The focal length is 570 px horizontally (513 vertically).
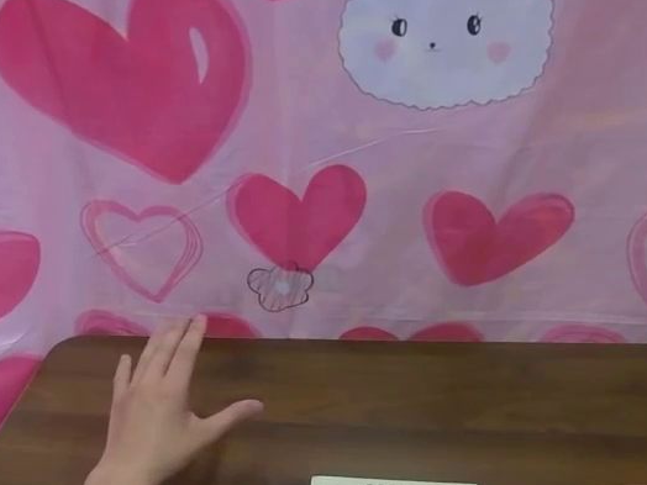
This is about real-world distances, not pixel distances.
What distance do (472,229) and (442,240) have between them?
0.034 meters

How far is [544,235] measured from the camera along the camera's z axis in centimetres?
64.1

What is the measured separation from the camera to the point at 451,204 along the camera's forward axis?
61.8cm

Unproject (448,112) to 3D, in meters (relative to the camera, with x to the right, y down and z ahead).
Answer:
(0.115, -0.132, 0.563)

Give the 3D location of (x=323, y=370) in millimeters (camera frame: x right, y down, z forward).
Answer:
(0, 180, 708)

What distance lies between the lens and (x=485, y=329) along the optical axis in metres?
0.729

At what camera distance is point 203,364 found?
0.728 meters

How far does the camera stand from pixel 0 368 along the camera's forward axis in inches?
27.72

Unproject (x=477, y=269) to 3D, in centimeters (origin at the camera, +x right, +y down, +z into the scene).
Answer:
(17.6, 3.6, 67.1)

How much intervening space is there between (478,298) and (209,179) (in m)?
0.351

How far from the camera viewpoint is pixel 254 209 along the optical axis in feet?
2.127

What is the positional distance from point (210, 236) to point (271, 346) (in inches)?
7.52

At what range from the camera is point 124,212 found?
67.2 centimetres

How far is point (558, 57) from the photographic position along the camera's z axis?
20.45 inches

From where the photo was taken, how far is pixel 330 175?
2.047ft
